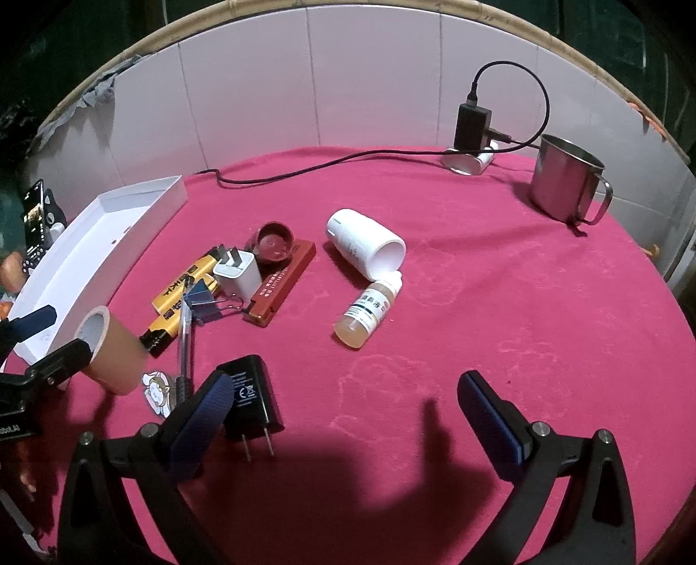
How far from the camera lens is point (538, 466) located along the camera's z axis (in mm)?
47

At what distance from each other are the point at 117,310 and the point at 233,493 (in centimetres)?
20.7

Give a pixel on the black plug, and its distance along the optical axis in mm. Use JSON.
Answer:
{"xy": [252, 400], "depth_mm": 122}

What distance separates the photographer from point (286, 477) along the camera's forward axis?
0.112m

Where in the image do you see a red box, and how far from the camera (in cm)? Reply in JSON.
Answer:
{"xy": [283, 283], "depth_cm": 18.4}

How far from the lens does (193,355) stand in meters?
0.162

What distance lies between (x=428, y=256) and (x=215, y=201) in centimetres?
26.5

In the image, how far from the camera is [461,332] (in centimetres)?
16.3

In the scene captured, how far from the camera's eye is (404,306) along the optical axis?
18.0cm

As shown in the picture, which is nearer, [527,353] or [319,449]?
[319,449]

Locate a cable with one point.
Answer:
(325, 164)

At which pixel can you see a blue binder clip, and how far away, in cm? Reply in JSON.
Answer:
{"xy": [202, 300], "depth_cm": 16.4}

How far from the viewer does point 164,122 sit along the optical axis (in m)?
0.295

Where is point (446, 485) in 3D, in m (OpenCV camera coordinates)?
(0.052, 0.099, 0.104)

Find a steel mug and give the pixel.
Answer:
[566,183]

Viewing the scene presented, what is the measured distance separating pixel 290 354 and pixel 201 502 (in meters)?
0.111

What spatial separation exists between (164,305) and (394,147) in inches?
15.14

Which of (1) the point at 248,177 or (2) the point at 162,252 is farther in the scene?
(1) the point at 248,177

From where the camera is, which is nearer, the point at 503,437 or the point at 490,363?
the point at 503,437

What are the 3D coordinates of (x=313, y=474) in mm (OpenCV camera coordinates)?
(-16, 93, 114)

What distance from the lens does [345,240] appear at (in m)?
0.188

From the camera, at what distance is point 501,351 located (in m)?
0.150

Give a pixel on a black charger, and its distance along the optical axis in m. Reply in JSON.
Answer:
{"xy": [472, 126], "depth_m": 0.261}
